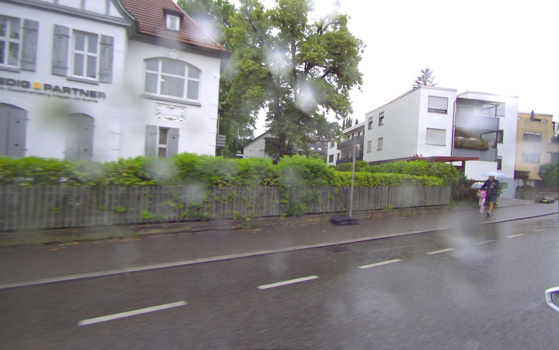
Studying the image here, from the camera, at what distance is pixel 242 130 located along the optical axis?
230 feet

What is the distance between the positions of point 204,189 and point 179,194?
615mm

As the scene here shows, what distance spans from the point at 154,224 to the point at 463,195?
14907 millimetres

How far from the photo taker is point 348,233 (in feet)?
31.9

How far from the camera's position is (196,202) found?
6.94m

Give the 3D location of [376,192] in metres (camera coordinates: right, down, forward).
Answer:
(3.45, 0.54, 10.42)

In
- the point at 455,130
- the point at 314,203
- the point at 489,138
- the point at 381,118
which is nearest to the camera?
the point at 314,203

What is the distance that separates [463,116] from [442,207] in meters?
17.8

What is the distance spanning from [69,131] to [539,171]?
4423 cm

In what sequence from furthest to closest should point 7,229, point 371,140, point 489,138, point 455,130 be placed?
1. point 371,140
2. point 455,130
3. point 489,138
4. point 7,229

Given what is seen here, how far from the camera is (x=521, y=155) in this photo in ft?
134

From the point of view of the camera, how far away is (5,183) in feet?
17.1

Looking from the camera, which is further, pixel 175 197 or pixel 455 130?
pixel 455 130

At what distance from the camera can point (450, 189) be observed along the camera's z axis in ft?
45.0

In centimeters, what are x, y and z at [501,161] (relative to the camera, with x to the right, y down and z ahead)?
(2378, -167, 3099)

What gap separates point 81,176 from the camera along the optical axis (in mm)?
5887

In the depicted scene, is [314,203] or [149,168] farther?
[314,203]

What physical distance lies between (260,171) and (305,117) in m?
19.1

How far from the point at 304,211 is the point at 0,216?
698 cm

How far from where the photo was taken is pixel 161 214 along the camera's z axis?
21.7 ft

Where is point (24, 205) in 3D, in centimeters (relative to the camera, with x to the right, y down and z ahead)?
(-480, 50, 534)

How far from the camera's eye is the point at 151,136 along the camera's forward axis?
14.4 meters

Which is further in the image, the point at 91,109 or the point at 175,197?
the point at 91,109
